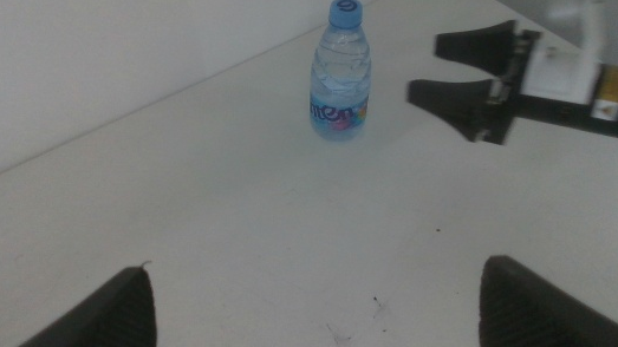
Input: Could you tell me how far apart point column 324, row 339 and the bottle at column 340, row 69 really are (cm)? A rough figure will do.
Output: 26 centimeters
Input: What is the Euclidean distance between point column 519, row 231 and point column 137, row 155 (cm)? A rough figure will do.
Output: 42 centimeters
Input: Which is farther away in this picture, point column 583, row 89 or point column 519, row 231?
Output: Point column 519, row 231
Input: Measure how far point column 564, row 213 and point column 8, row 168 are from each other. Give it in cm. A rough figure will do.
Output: 60 centimeters
